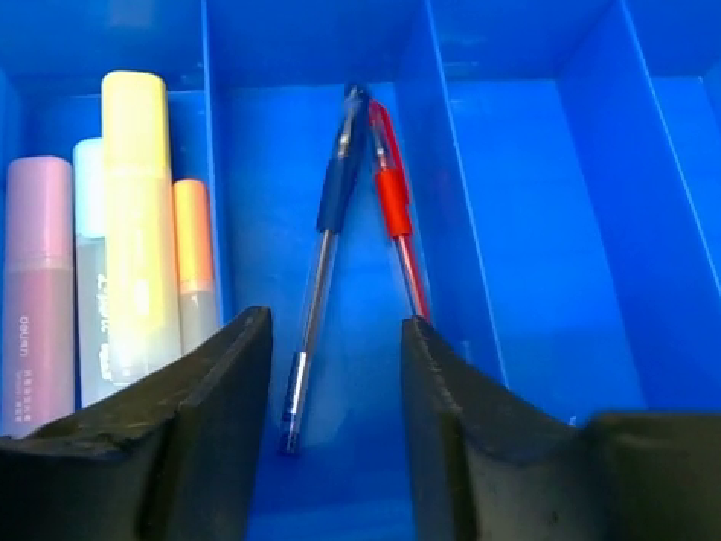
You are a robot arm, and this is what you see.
Work out which of point (x=48, y=403) and point (x=279, y=336) is closer to the camera. Point (x=48, y=403)
Work out which of point (x=369, y=122) and point (x=345, y=427) is closer to the camera. Point (x=345, y=427)
What depth would a depth sensor at the camera report for point (x=269, y=197)? 24.9 cm
Q: distance between point (x=279, y=336) and point (x=369, y=122)? 10.2 cm
How far is point (x=48, y=403) from point (x=269, y=197)? 11.2 cm
How far is point (x=637, y=288) from where the picture was taken? 24.2 cm
Depth of point (x=595, y=407) from the viewer? 24.1 cm
